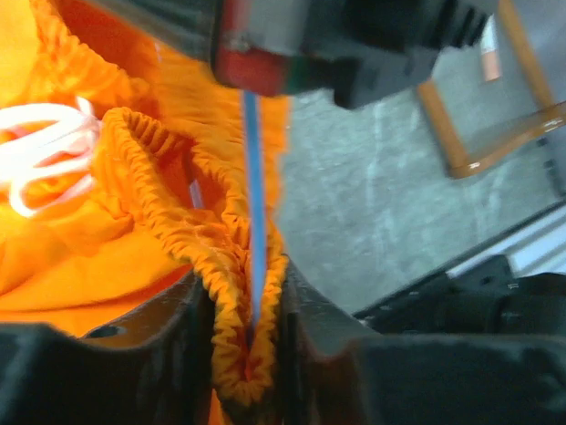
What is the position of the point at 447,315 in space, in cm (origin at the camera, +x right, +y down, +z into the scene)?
(15.3, 9.6, 37.2)

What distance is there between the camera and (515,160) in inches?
18.50

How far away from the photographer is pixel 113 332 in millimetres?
75

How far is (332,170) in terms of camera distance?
0.36m

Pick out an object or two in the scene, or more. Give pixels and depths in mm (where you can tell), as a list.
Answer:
- gathered elastic waistband (231, 267): 116 mm
- hanger (253, 222)

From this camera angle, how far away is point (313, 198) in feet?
1.14

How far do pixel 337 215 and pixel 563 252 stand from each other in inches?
12.56

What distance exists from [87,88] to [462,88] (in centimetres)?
38.8

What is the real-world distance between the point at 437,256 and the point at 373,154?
0.401 feet

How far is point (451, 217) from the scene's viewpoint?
41.6 cm

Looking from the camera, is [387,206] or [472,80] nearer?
[387,206]

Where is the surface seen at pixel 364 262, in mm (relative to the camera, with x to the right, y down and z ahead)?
(74, 45, 363)

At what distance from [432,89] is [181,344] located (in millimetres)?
396

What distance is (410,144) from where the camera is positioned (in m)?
0.40

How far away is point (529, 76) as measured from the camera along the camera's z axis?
471 mm

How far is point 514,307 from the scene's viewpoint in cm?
30.0

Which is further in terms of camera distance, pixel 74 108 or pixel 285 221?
pixel 285 221

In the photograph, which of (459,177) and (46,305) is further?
(459,177)
